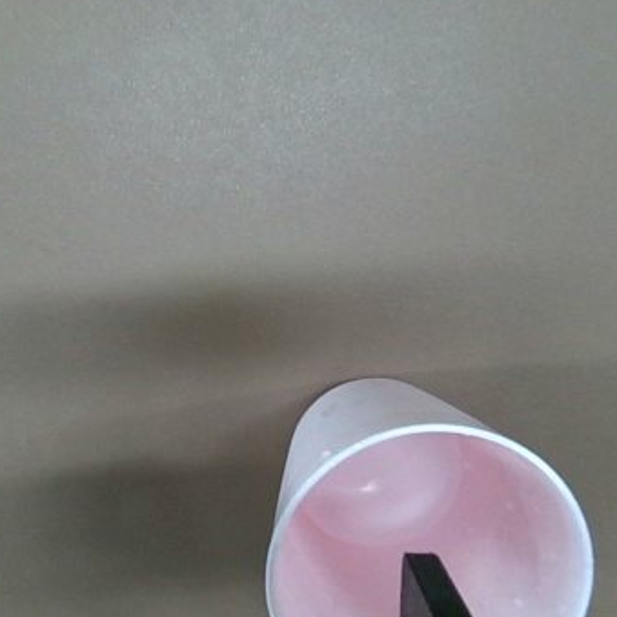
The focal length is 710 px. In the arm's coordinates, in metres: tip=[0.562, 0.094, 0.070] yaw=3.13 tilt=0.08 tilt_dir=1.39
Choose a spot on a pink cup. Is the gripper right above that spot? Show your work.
Pink cup: pixel (392, 472)
Going straight down, the gripper lands at: (215, 443)
Gap right in the image ≈ 0.060 m
Gap up in the image ≈ -0.009 m
Image right, in the arm's axes = (cos(yaw), sin(yaw)) = (cos(3.13), sin(3.13)) = (-1.000, 0.012)
Image up, in the arm's axes = (-sin(yaw), cos(yaw)) = (-0.012, -1.000)
Move = gap right * image right + gap up * image up = 0.060 * (-1.000, 0.012) + (-0.009) * (-0.012, -1.000) = (-0.060, 0.010) m
New position = tip + move = (0.562, 0.094) + (-0.060, 0.010) = (0.502, 0.104) m
Distance to move = sqrt((-0.060)^2 + 0.010^2) = 0.061 m
Lined up (within 0.02 m)? 0.061 >= 0.02, so no
